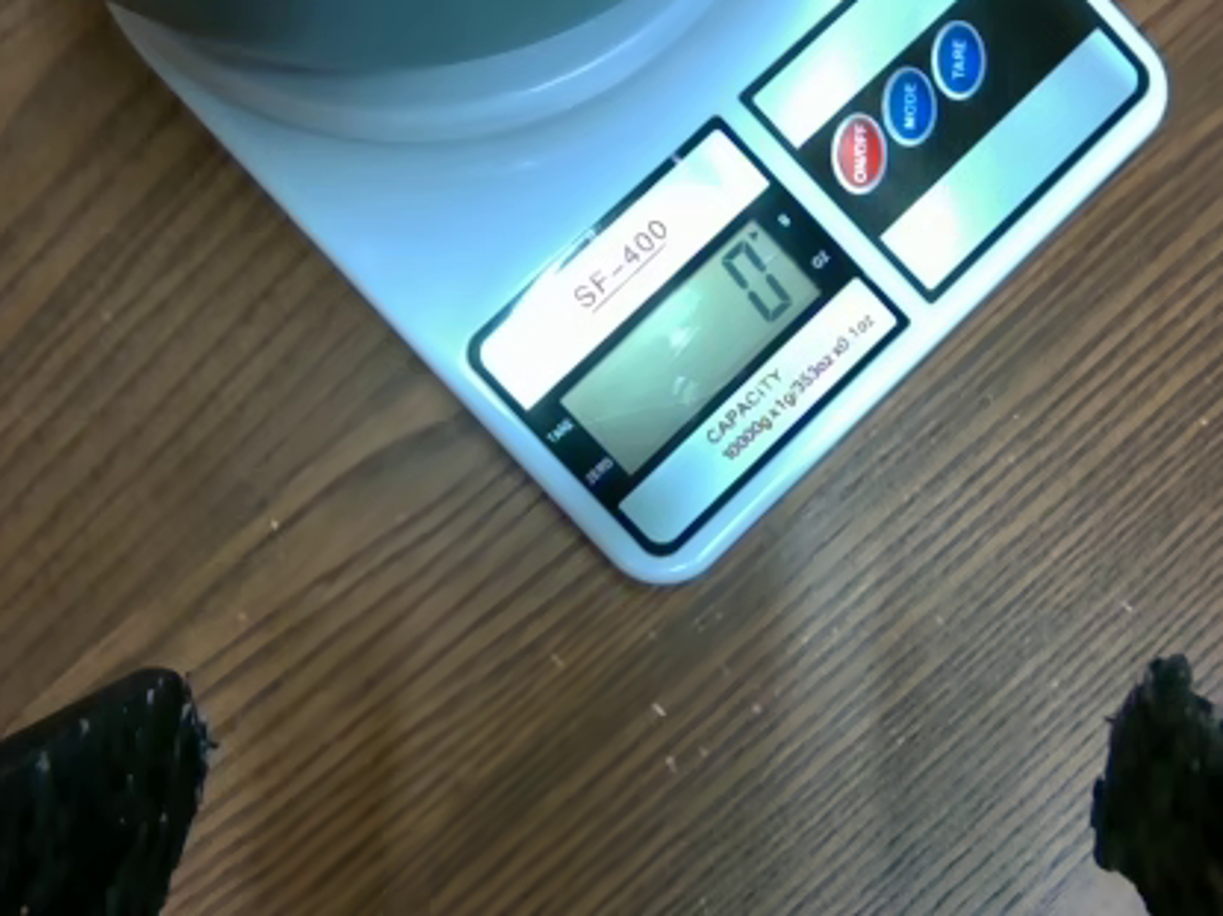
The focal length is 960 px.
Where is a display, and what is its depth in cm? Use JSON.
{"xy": [747, 293], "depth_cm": 18.4}
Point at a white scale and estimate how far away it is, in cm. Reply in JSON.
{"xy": [676, 213], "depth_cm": 18.4}
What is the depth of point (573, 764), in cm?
18.9
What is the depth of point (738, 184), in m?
0.185
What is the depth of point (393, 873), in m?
0.186
